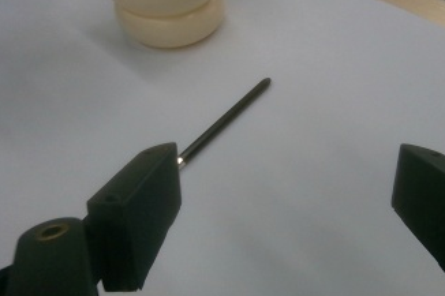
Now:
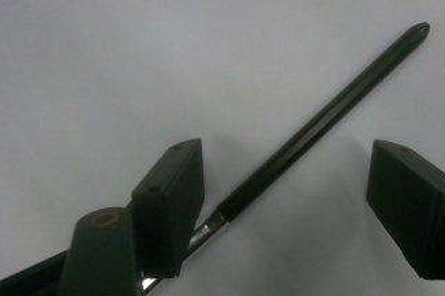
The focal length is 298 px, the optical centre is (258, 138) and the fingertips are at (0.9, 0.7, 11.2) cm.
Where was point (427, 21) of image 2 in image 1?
[270, 77]
